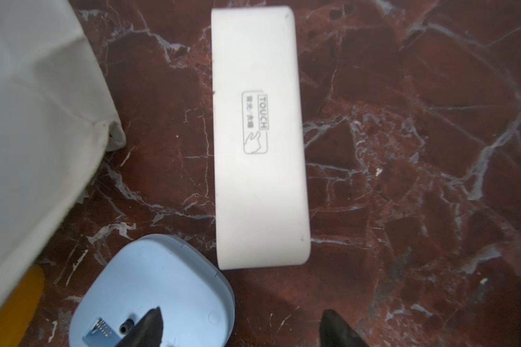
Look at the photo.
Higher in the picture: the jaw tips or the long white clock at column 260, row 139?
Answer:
The long white clock at column 260, row 139.
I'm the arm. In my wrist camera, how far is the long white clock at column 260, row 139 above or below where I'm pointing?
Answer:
0.062 m up.
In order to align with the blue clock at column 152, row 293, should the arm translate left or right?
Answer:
Left.
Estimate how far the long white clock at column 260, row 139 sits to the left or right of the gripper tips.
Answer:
0.010 m right.
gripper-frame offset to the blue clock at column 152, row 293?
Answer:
0.055 m left, then 0.024 m down, then 0.032 m forward.
